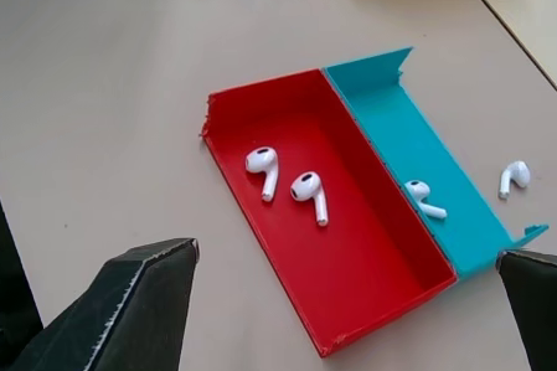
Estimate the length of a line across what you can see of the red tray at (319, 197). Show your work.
Actual size: about 7.9 cm
Opposite edges: (255, 233), (382, 163)
Apparent size = sqrt((382 - 255)^2 + (233 - 163)^2) = 145 px
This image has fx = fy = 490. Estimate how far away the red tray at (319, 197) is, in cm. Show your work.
Distance = focal length * actual size / apparent size = 490 * 7.9 / 145 = 26.7 cm
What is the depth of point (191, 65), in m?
0.310
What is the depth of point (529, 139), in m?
0.356
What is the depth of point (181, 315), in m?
0.093
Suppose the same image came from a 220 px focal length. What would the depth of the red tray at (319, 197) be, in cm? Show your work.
Distance = focal length * actual size / apparent size = 220 * 7.9 / 145 = 12.0 cm
